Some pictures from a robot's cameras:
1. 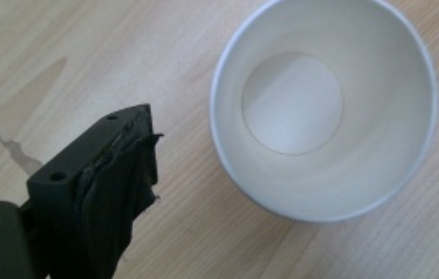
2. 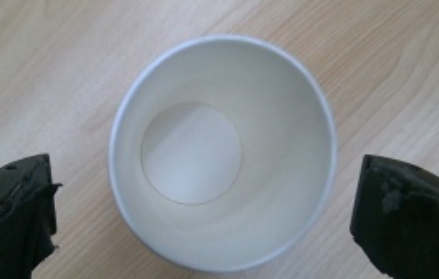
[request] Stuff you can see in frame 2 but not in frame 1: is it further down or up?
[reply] up
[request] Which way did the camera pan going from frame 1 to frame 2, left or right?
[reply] right
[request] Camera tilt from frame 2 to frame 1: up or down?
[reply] down
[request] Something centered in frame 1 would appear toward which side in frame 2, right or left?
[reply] left
